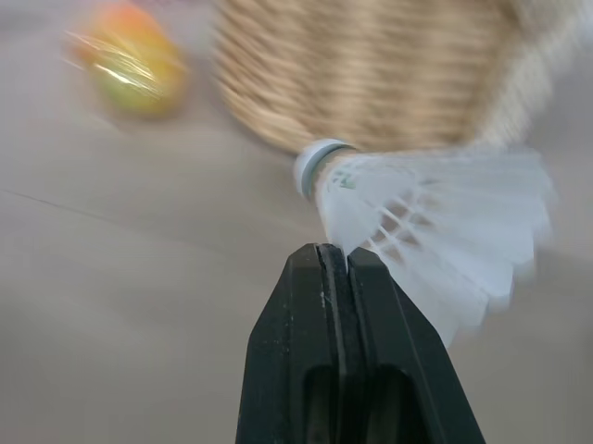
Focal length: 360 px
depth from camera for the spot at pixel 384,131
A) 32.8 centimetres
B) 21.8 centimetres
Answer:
B
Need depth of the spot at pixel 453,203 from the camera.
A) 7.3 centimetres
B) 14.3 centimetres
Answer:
B
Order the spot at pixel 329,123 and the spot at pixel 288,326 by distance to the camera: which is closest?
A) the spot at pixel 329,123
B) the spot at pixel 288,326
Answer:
B
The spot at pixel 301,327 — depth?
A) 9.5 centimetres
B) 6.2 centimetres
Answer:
B
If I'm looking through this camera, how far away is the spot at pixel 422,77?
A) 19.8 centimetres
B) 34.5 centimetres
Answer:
A
